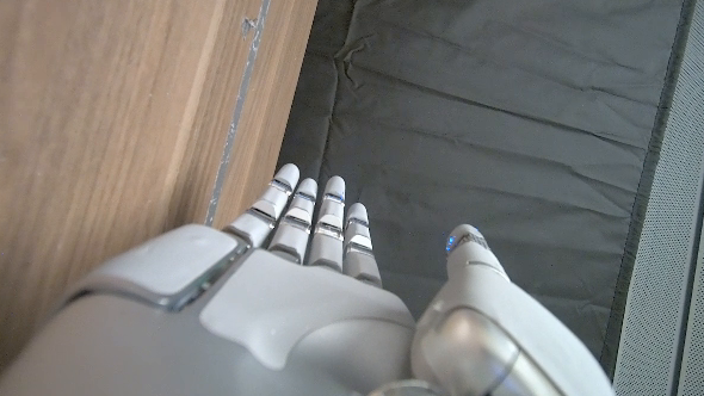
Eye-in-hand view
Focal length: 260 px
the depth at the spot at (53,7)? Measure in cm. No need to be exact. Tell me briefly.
Depth: 9 centimetres.
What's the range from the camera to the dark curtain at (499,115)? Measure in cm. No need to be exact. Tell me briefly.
61 centimetres or so.
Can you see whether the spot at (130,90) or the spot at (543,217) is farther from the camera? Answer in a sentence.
My answer is the spot at (543,217).
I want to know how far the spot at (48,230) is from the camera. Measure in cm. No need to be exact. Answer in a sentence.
The spot at (48,230) sits about 10 centimetres away.
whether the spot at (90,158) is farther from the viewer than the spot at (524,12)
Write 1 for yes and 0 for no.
0
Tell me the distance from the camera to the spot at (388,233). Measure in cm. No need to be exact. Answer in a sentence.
Its depth is about 57 centimetres.
